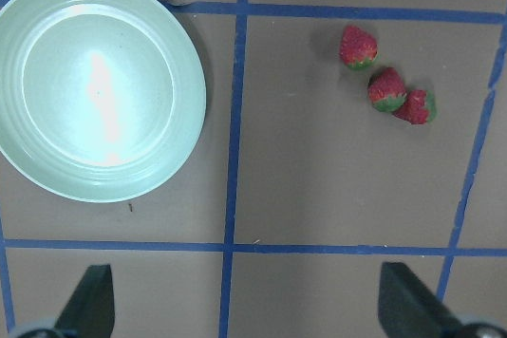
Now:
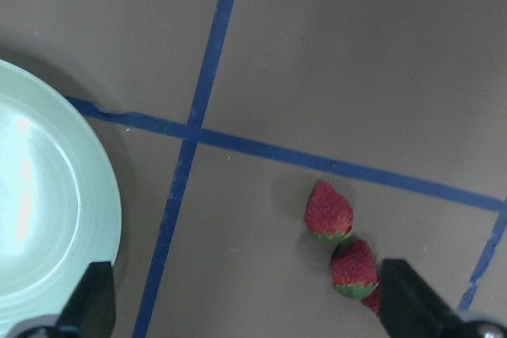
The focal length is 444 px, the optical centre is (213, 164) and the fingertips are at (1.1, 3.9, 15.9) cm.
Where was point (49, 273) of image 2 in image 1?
[161, 136]
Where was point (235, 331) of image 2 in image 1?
[304, 160]
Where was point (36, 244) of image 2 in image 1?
[147, 115]
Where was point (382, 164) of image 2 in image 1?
[395, 2]
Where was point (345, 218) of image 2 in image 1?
[370, 46]
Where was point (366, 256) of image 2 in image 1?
[394, 75]
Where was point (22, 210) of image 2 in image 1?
[133, 91]
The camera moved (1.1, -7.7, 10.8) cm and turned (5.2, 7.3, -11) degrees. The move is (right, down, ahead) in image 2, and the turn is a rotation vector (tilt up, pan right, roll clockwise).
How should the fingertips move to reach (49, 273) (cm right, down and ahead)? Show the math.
Match in image 1: (161, 136)
Lens distortion: small
Without the rotation = (161, 136) rotated by (-5.2, -7.3, 11) degrees = (106, 161)
Parallax in y = 161 - 273 = -112 px
Pixels from centre = 161 - 164 = -3 px
Depth = (focal length × move down - pixels from centre × move ahead) / parallax = (444 × (-7.7) - (-3) × 10.8) / (-112) = (-3418.8 - (-32.4)) / (-112) = -3386.4 / (-112) = 30.2 cm
Right of the camera = (x - centre x) × depth / focal length = (49 - 213) × 30.2 / 444 = -11.2 cm
Down from the camera = (y - centre y) × depth / focal length = (273 - 164) × 30.2 / 444 = 7.4 cm
From the fingertips = (right, down, depth) - fingertips = (-11.2, 7.4, 30.2) - (1.1, 3.9, 15.9) = (-12.3, 3.5, 14.3) cm
Between the fingers? no
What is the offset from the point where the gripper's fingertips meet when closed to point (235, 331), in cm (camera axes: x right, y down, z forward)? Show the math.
Match in image 1: (304, 160)
Lens distortion: small
Without the rotation = (304, 160) rotated by (-5.2, -7.3, 11) degrees = (242, 212)
Parallax in y = 212 - 331 = -119 px
Pixels from centre = 212 - 164 = 48 px
Depth = (focal length × move down - pixels from centre × move ahead) / parallax = (444 × (-7.7) - 48 × 10.8) / (-119) = (-3418.8 - 518.4) / (-119) = -3937.2 / (-119) = 33.1 cm
Right of the camera = (x - centre x) × depth / focal length = (235 - 213) × 33.1 / 444 = 1.6 cm
Down from the camera = (y - centre y) × depth / focal length = (331 - 164) × 33.1 / 444 = 12.4 cm
From the fingertips = (right, down, depth) - fingertips = (1.6, 12.4, 33.1) - (1.1, 3.9, 15.9) = (0.5, 8.5, 17.2) cm
Between the fingers? no
